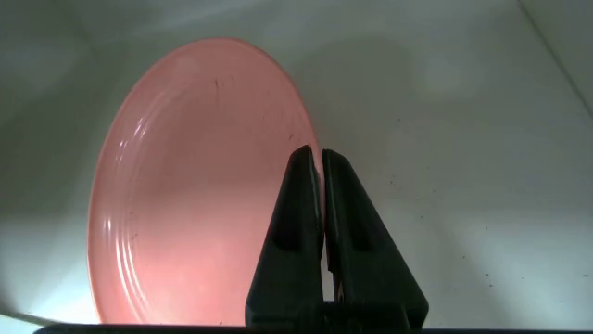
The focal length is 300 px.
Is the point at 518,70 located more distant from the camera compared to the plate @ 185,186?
Yes
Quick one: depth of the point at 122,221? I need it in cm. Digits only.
18.1
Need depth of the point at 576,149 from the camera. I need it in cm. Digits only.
16.3
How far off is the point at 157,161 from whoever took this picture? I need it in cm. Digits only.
18.3
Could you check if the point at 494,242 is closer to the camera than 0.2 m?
Yes
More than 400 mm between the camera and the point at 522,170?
No
